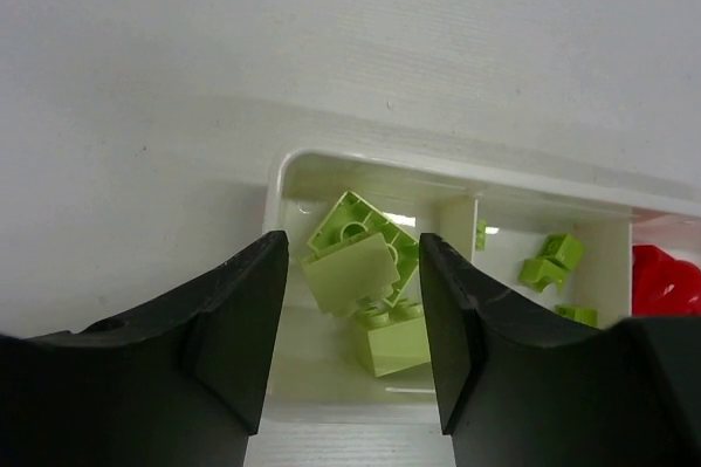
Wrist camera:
- Along the camera's left-right direction, which way would the lime green brick at (540, 273) have to move to get closer to the green lego at (391, 343): left or right?
= left
- Which side of the lime green brick at (540, 273) needs a block so the green lego at (391, 343) can't slide sideways into it, right or left, from the camera's view?
= left
